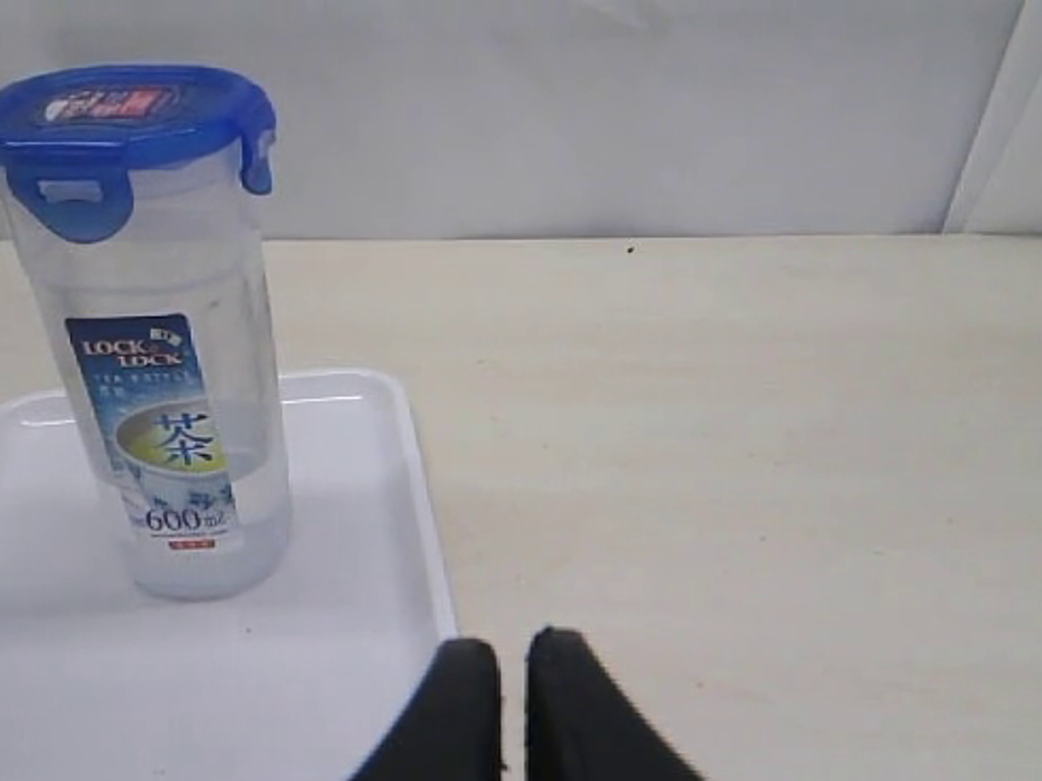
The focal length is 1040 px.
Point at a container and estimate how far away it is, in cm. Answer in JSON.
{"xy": [179, 406], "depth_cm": 34.0}
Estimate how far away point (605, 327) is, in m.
0.59
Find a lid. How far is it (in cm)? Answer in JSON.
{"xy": [115, 117], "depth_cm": 28.8}
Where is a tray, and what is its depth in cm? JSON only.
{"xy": [51, 724], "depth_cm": 36.1}
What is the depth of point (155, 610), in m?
0.41
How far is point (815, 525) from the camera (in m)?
0.45
